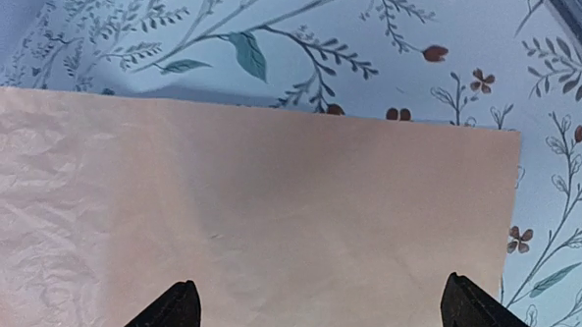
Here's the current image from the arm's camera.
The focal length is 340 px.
### What's the approach-axis offset to the paper at (319, 230) from the fingertips?
[A] 5.8 centimetres [B] 12.3 centimetres
[A]

### aim check on the paper at (319, 230), tolerance 1 centimetre
[A] Yes [B] No
[B]

